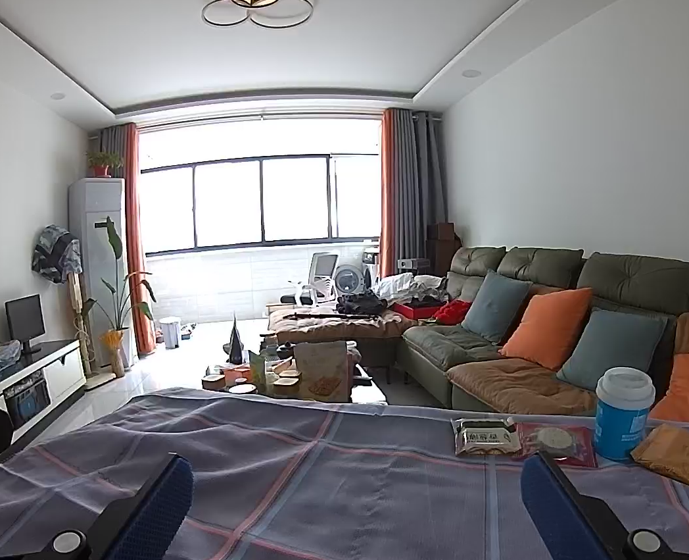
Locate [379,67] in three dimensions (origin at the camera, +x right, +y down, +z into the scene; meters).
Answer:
(0.262, -1.705, 2.903)

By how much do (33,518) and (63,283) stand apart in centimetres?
318.7

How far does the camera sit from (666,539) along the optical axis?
16.5 cm

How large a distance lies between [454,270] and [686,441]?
2.74m

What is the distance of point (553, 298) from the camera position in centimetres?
161.7

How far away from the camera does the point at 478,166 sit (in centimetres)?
309.2

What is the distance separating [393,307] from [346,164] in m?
2.60

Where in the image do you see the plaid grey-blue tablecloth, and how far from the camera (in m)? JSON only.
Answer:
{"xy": [361, 547], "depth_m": 0.211}

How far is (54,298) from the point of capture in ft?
8.56

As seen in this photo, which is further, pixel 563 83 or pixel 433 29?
pixel 433 29

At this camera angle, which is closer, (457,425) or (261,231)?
(457,425)

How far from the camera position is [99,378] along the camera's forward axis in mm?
2641

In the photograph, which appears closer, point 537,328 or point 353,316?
point 537,328

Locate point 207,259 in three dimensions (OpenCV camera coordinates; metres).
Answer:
(-1.643, -0.277, 4.691)

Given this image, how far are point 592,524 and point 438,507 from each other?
21.7 centimetres

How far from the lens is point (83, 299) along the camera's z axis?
2.76 m

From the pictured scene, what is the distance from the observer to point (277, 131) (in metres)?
4.17

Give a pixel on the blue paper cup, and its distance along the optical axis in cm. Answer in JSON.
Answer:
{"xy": [622, 415], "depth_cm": 26.8}

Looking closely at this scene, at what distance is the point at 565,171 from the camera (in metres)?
2.05
